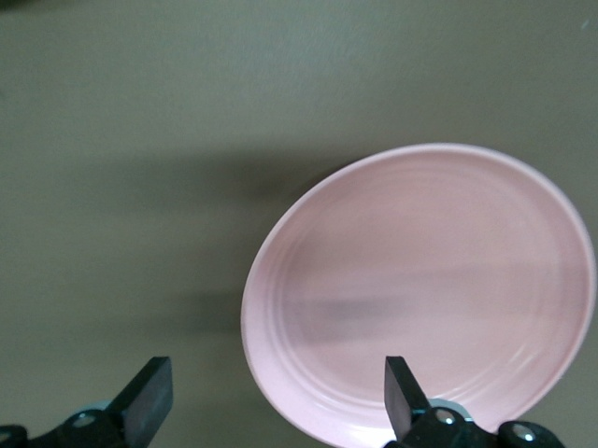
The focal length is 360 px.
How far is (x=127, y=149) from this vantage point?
0.188 metres

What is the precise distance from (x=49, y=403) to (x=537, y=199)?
321mm

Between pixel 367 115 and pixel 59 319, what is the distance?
21.6 centimetres

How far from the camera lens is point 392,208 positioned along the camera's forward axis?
201 millimetres

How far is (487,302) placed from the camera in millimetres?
223

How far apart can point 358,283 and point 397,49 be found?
12.8cm

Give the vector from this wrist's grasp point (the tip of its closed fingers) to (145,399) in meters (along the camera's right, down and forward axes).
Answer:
(-0.044, -0.003, -0.039)

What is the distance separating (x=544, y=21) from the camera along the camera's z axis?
177mm

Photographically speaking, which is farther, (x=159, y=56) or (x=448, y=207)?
(x=448, y=207)

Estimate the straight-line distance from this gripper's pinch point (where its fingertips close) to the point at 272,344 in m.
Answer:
0.050

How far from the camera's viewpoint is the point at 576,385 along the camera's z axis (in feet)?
0.822

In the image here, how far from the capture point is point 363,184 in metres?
0.188

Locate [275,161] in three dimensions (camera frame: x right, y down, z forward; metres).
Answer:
(-0.014, -0.036, 0.193)

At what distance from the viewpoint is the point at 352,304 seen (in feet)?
0.720

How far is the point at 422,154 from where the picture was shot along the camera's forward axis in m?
0.182

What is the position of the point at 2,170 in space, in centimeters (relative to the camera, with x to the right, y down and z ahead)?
(-15.7, -3.0, 18.8)

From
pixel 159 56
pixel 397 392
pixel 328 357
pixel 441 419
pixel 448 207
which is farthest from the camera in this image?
pixel 328 357

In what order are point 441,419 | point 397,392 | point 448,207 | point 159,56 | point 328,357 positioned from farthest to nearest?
point 328,357, point 448,207, point 159,56, point 397,392, point 441,419

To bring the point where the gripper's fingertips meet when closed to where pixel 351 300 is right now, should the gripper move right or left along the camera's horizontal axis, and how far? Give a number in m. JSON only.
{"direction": "right", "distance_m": 0.040}

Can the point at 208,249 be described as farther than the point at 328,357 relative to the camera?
No

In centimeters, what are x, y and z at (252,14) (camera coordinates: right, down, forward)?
(-2.3, -10.2, 17.1)

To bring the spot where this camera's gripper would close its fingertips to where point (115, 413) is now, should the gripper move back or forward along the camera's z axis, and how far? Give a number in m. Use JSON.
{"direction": "back", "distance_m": 0.052}

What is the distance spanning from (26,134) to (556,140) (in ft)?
0.920

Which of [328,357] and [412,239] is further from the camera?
[328,357]

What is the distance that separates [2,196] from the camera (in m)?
0.192

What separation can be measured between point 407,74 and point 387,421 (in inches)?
8.38

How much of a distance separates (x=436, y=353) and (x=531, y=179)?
0.396 feet
